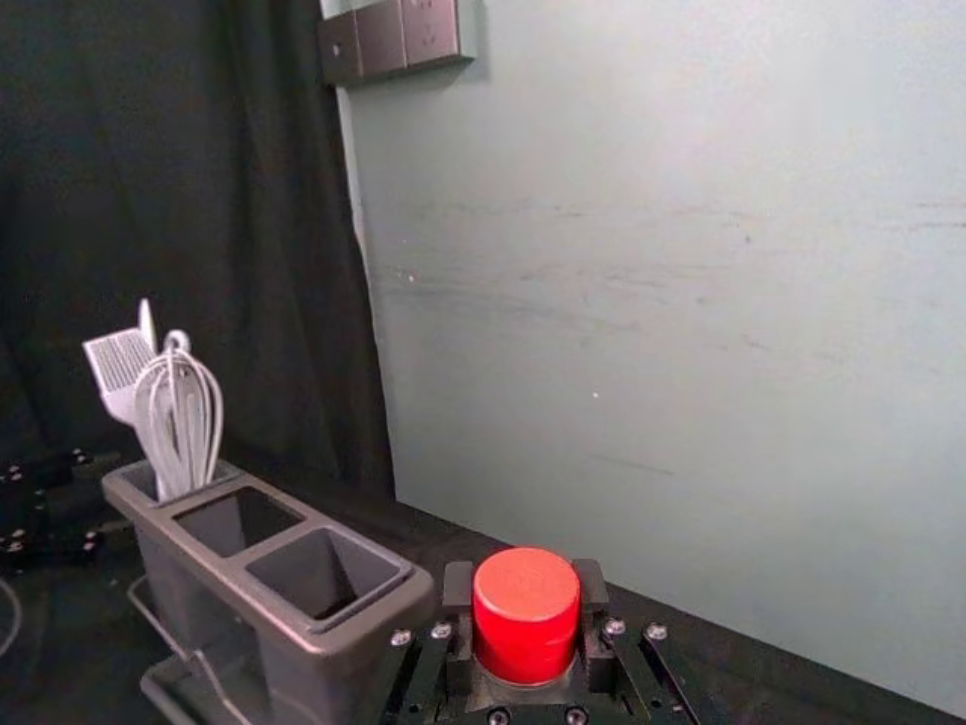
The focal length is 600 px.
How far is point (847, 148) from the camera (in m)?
0.559
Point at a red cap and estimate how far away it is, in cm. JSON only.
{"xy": [526, 613], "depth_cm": 12.6}
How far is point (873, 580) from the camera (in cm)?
65.1
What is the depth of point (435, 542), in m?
0.568
